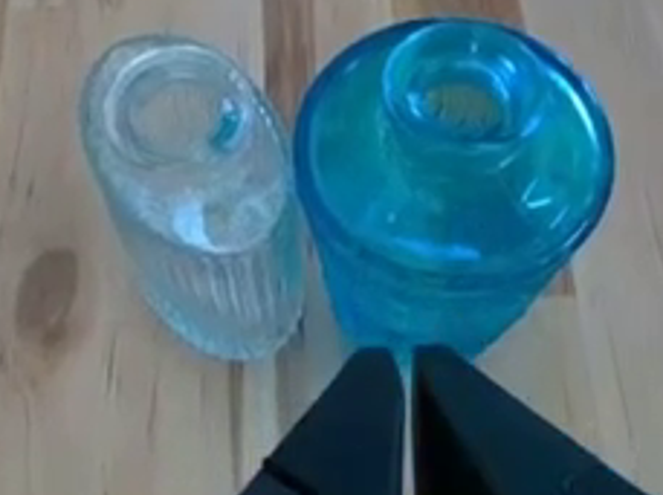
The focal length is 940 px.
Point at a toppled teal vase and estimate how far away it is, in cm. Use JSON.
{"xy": [453, 128], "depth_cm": 19.0}
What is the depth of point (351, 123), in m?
0.197
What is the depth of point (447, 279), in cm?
19.7
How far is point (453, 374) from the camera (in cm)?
9.5
